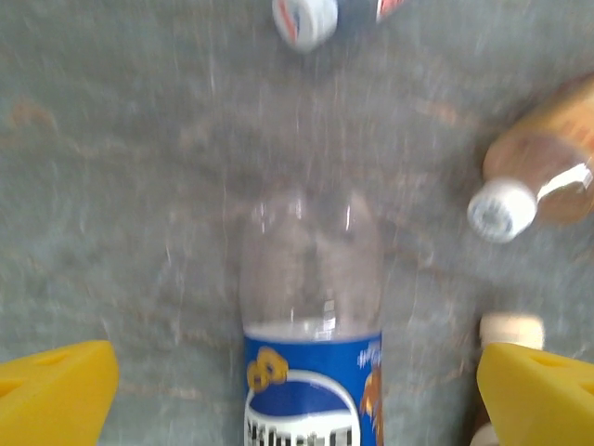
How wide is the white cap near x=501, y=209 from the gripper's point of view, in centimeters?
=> 3.6cm
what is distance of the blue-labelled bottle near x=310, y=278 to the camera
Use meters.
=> 0.199m
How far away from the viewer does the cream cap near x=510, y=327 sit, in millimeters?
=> 206mm
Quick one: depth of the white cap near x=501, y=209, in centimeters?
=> 19.4cm
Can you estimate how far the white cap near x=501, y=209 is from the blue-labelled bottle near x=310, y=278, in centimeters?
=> 10.9cm
